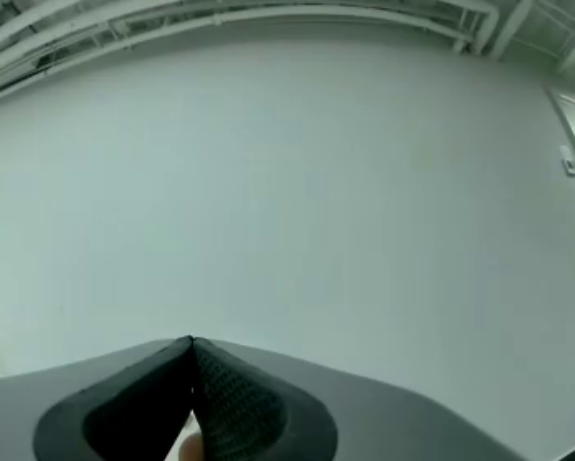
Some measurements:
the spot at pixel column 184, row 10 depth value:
1.000 meters.
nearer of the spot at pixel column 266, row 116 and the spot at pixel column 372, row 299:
The spot at pixel column 372, row 299.
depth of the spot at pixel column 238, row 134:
0.967 meters.
